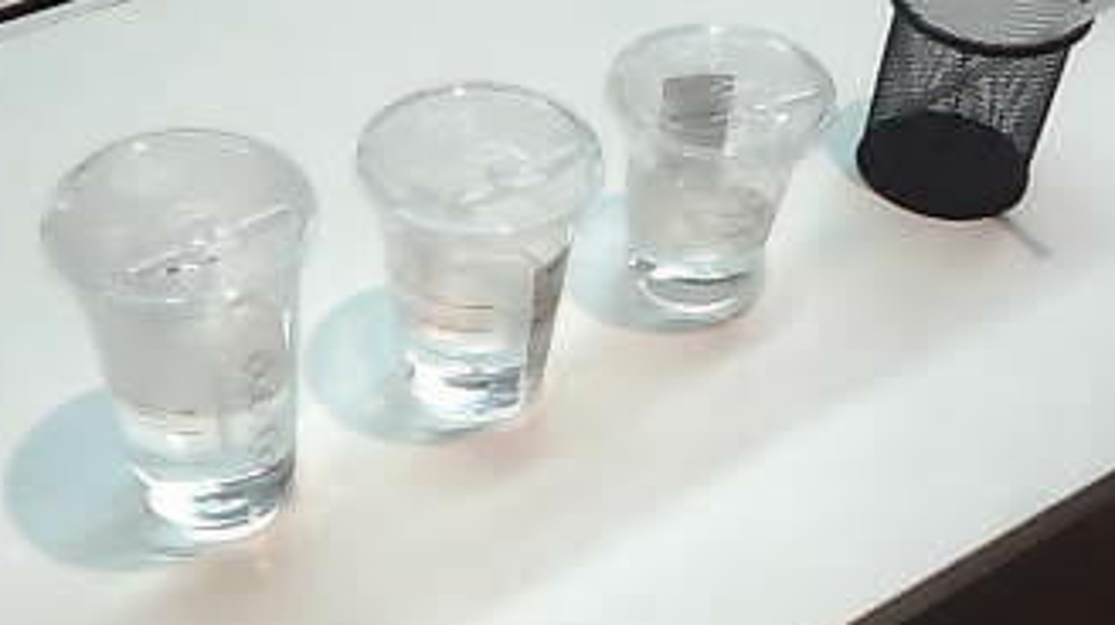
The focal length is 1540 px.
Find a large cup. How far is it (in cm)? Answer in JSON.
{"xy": [175, 232], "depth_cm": 54.0}
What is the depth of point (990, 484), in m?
0.647
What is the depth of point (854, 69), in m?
0.851
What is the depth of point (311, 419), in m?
0.673
